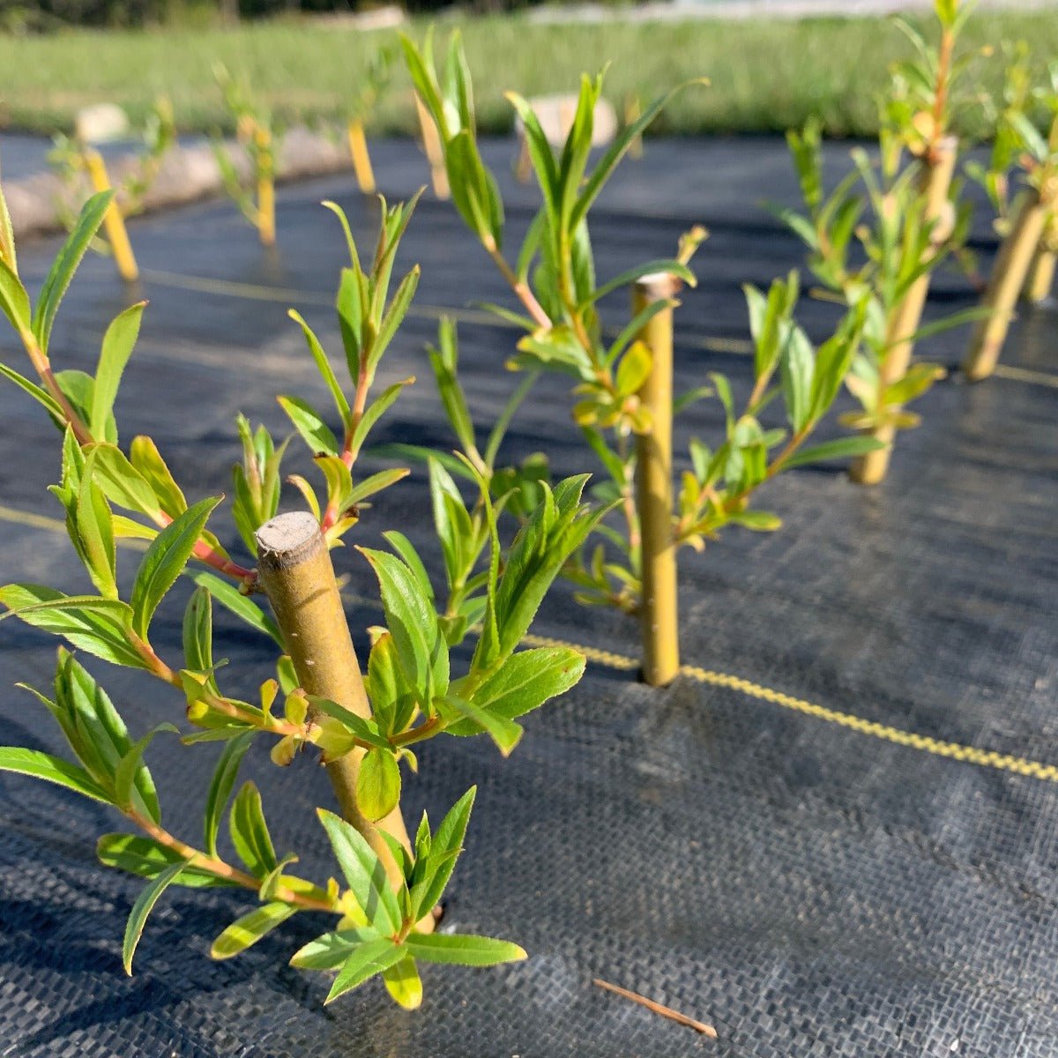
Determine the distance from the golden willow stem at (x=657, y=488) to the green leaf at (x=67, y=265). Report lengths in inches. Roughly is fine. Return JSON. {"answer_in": 9}
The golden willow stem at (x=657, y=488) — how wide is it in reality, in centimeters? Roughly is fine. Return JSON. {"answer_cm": 1}
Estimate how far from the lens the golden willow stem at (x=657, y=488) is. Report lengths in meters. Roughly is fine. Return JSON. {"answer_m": 0.52}
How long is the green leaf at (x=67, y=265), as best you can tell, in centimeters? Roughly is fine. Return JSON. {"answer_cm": 4}
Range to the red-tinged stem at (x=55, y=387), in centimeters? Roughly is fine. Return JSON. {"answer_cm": 36}
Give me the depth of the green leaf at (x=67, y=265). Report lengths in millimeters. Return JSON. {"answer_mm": 363}
